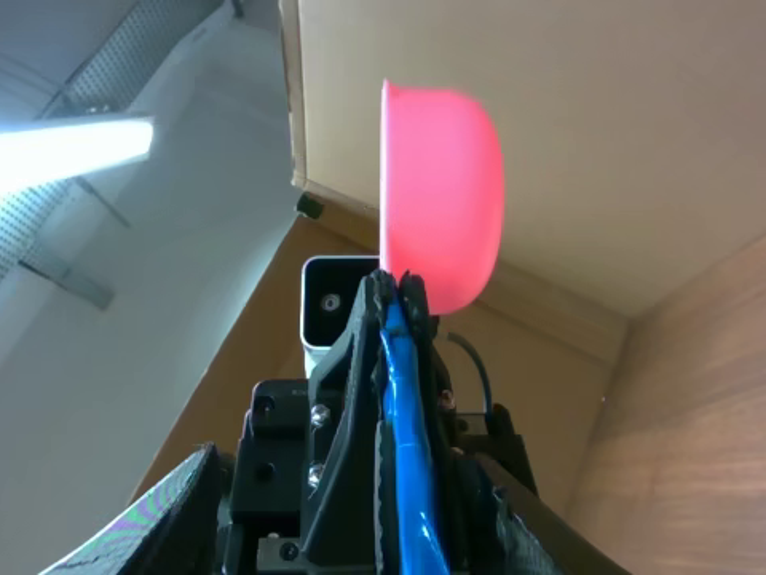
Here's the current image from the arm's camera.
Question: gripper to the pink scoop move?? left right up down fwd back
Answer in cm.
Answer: 2.6 cm right; 4.4 cm up; 6.6 cm forward

